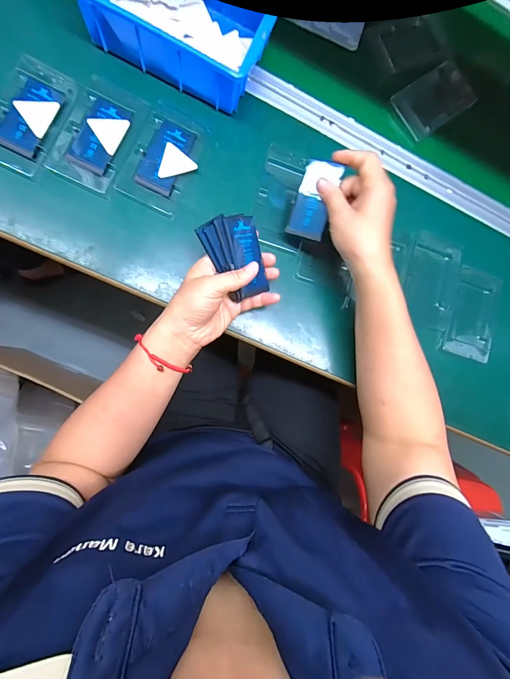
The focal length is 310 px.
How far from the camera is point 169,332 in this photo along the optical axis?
1.037ft

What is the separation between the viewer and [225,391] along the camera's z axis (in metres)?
0.583

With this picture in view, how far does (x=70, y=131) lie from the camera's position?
14.03 inches

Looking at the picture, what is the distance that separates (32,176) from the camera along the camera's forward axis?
1.135 feet

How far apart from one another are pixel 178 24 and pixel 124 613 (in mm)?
560

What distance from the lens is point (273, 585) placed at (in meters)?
0.195

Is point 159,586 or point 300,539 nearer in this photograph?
point 159,586

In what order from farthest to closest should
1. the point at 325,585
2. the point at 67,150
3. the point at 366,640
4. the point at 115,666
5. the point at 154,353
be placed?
1. the point at 67,150
2. the point at 154,353
3. the point at 325,585
4. the point at 366,640
5. the point at 115,666

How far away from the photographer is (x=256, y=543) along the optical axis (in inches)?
9.48

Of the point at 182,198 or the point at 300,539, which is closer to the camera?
the point at 300,539

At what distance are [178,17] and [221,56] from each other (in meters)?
0.062

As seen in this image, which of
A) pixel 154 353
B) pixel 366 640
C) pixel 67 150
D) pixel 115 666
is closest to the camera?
pixel 115 666

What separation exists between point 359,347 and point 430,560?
207mm

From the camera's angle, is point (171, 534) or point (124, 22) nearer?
point (171, 534)

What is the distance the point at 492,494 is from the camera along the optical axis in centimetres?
73.3

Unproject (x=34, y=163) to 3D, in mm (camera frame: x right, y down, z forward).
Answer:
(-246, -197, 349)

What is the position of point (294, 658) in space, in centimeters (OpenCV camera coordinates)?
(2.1, 17.2, 16.8)

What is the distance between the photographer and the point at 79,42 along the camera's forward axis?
0.370m

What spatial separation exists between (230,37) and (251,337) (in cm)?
37.3

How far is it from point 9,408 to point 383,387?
0.660 m

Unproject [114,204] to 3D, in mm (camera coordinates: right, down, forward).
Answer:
(-166, -159, 367)

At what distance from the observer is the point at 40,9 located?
36.9cm
